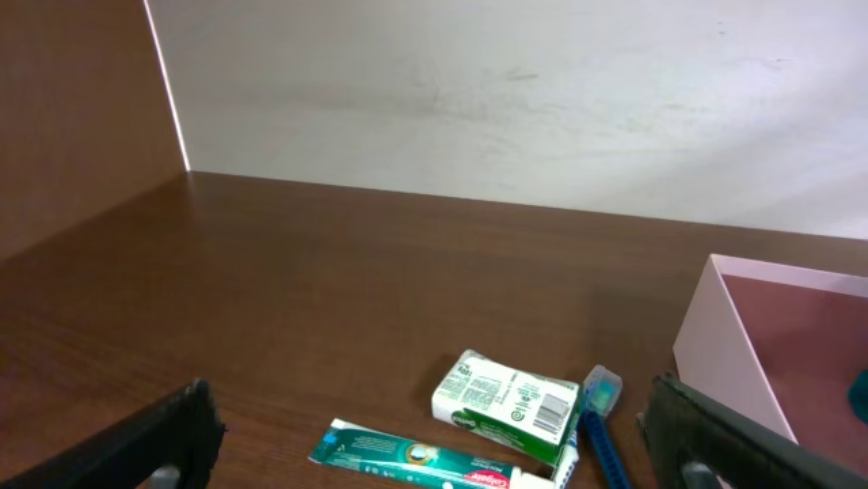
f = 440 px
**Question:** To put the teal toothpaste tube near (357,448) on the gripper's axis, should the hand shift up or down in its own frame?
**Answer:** down

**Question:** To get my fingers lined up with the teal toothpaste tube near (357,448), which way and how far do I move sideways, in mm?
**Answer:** 47 mm left

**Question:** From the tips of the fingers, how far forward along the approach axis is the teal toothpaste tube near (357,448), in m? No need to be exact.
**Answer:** 0.12 m

